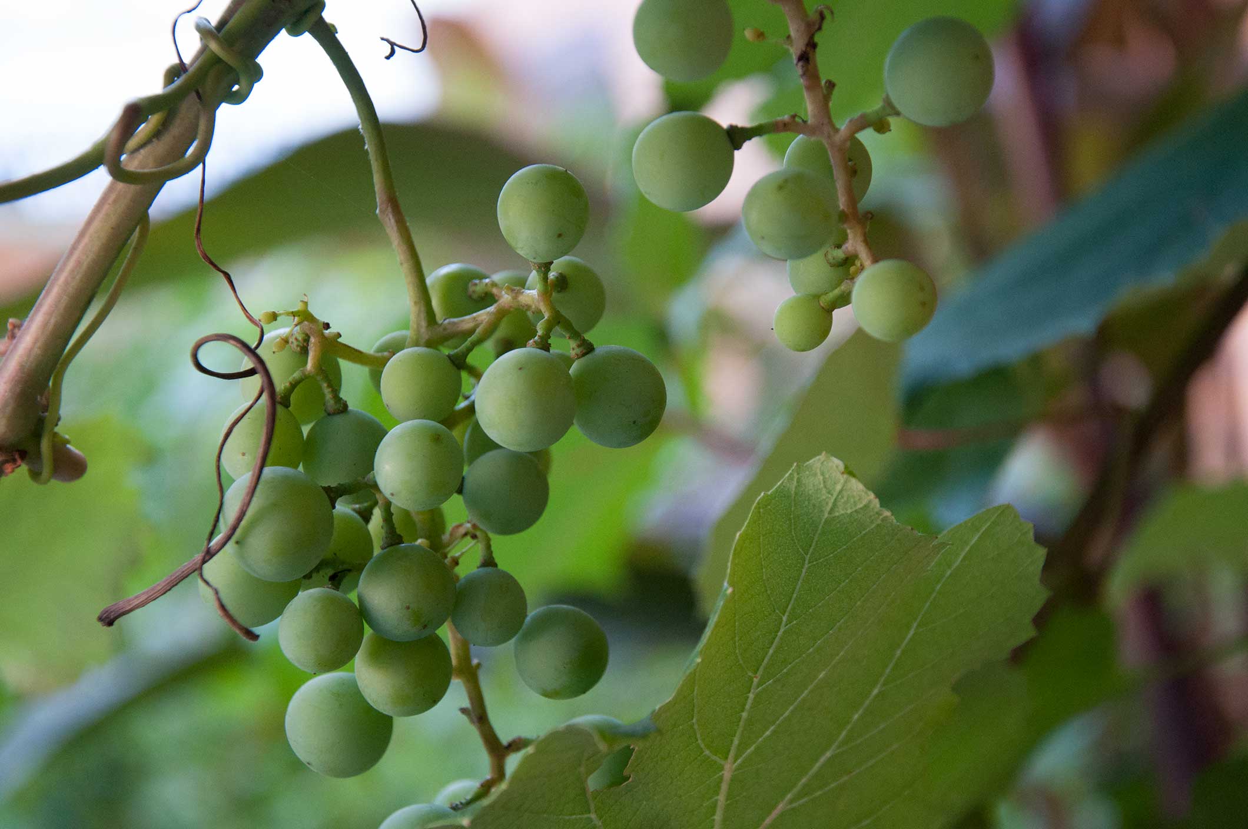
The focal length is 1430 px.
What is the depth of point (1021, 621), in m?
0.206
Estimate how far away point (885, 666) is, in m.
0.205
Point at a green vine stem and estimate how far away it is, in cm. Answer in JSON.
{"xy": [383, 185], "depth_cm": 18.9}
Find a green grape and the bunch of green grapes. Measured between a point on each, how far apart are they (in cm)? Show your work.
Green grape: at (279, 524), depth ≈ 17.9 cm
Bunch of green grapes: at (396, 486), depth ≈ 18.4 cm
Gap in the image plane ≈ 1.5 cm
Depth gap = 18.4 - 17.9 = 0.5 cm
Distance = √(gap in the image plane² + depth gap²) = √(1.5² + 0.5²) = 1.6 cm
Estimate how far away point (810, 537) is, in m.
0.193
